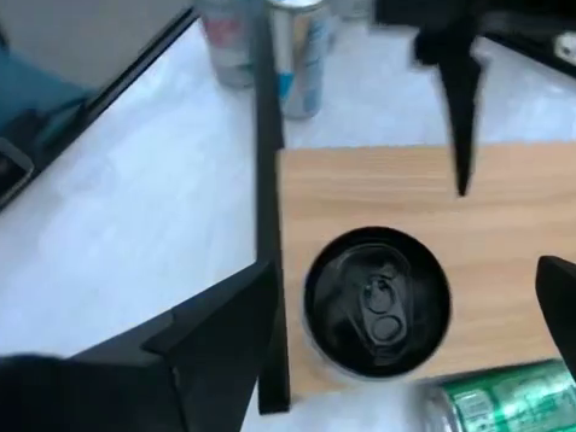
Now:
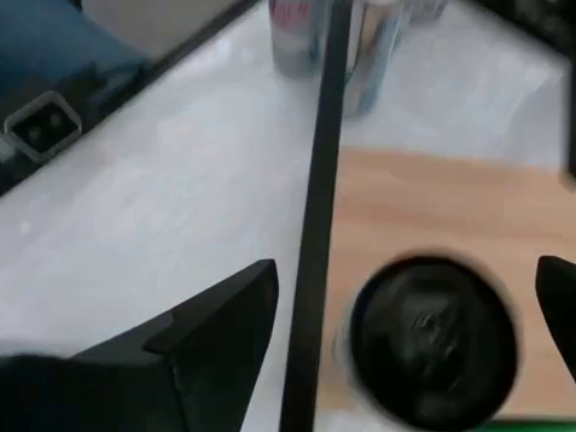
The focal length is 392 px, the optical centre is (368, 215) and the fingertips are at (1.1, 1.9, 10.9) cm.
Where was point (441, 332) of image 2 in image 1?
[383, 295]
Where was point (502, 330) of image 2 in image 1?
[439, 287]
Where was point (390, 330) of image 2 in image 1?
[340, 299]
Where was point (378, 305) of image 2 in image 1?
[326, 280]
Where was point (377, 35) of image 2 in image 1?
[307, 40]
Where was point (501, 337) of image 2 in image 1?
[438, 293]
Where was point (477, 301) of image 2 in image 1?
[414, 262]
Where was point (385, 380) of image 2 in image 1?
[338, 340]
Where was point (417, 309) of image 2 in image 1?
[361, 277]
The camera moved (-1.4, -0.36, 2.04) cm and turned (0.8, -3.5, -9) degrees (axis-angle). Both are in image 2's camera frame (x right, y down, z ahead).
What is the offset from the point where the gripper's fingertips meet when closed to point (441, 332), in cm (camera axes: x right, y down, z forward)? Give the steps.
Same point in image 1: (383, 295)
Lens distortion: small
With the camera's turn undone = (383, 295) rotated by (-0.8, 3.5, 9) degrees = (394, 304)
Parallax in x = 394 - 441 = -47 px
Pixels from centre = 394 - 368 = 26 px
Depth = (focal length * move right - pixels from centre * move ahead) / parallax = (392 * (-1.4) - 26 * 2.04) / (-47) = (-548.8 - 53.04) / (-47) = -601.84 / (-47) = 12.8 cm
Right of the camera = (x - centre x) * depth / focal length = (441 - 368) * 12.8 / 392 = 2.4 cm
Down from the camera = (y - centre y) * depth / focal length = (332 - 215) * 12.8 / 392 = 3.8 cm
From the fingertips = (right, down, depth) - fingertips = (2.4, 3.8, 12.8) - (1.1, 1.9, 10.9) = (1.3, 1.9, 1.9) cm
Between the fingers? no
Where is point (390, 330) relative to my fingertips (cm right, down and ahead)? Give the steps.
Same point in image 1: (340, 299)
Lens distortion: small
With the camera's turn undone = (340, 299) rotated by (-0.8, 3.5, 9) degrees = (351, 301)
Parallax in x = 351 - 390 = -39 px
Pixels from centre = 351 - 368 = -17 px
Depth = (focal length * move right - pixels from centre * move ahead) / parallax = (392 * (-1.4) - (-17) * 2.04) / (-39) = (-548.8 - (-34.68)) / (-39) = -514.12 / (-39) = 13.2 cm
Right of the camera = (x - centre x) * depth / focal length = (390 - 368) * 13.2 / 392 = 0.7 cm
Down from the camera = (y - centre y) * depth / focal length = (330 - 215) * 13.2 / 392 = 3.9 cm
From the fingertips = (right, down, depth) - fingertips = (0.7, 3.9, 13.2) - (1.1, 1.9, 10.9) = (-0.4, 2.0, 2.3) cm
Between the fingers? no
